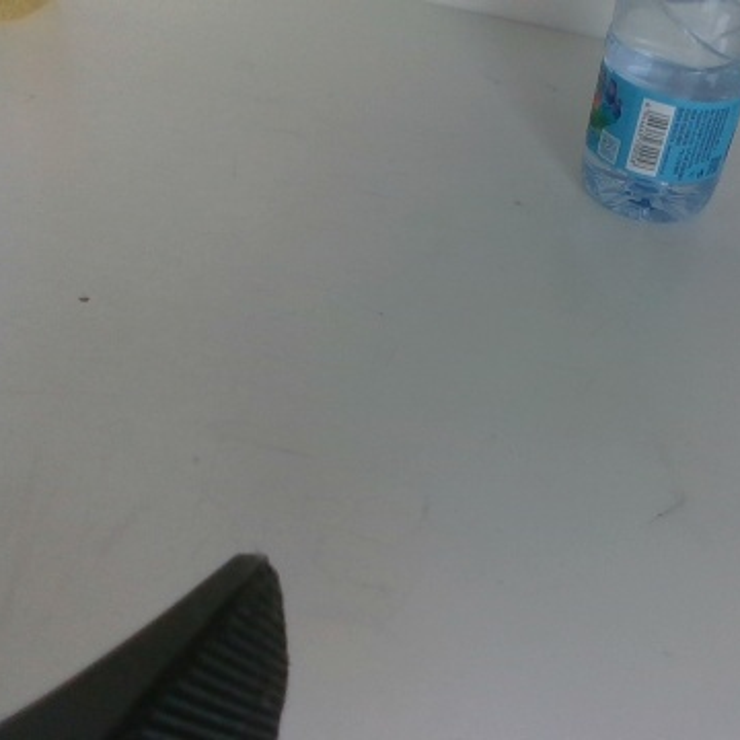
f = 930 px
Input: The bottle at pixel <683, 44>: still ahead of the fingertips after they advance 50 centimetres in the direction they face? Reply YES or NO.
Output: NO
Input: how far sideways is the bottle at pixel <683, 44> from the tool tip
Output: Right 65 millimetres
